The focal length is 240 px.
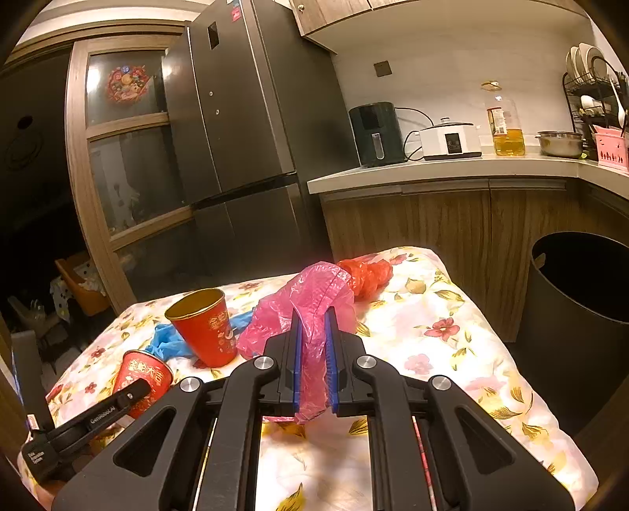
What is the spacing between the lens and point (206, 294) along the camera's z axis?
0.931 ft

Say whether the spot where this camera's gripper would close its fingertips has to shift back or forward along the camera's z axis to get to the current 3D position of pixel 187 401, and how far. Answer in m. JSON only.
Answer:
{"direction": "back", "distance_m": 0.074}

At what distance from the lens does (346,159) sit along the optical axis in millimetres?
1160

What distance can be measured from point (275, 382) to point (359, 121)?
1143 mm

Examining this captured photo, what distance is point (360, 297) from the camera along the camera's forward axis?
0.362 meters

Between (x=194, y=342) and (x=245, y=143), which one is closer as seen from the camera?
(x=194, y=342)

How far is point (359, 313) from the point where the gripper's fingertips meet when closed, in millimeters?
222

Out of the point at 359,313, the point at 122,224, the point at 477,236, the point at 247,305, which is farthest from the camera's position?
the point at 122,224

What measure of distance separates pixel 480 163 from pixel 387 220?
1.239 feet

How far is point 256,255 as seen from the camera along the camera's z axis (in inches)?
40.75

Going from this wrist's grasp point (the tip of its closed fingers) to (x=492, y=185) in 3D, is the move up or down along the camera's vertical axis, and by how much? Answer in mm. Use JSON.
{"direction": "up", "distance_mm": 252}

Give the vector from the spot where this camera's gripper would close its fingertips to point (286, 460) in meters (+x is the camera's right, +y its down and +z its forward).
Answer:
(-0.022, 0.121, 0.010)

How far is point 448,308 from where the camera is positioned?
283 mm

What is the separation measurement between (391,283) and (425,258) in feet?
0.299

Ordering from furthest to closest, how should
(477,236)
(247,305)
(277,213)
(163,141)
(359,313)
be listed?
1. (163,141)
2. (277,213)
3. (477,236)
4. (247,305)
5. (359,313)

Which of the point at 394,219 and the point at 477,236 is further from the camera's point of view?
the point at 394,219

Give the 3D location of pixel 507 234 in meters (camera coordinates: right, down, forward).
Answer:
(0.616, -0.071, 0.587)

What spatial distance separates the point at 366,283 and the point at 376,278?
0.082ft

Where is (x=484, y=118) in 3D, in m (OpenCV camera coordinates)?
(0.848, -0.689, 0.831)

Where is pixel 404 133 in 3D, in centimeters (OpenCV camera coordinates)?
(47.6, -64.0, 108.3)

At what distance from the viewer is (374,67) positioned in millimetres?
1000

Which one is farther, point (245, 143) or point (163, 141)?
point (163, 141)

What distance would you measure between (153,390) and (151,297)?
3.753ft

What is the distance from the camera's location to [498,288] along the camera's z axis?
26.05 inches

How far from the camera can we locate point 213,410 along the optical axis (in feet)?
0.204

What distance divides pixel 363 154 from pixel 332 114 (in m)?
0.276

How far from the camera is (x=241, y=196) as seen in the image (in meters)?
0.939
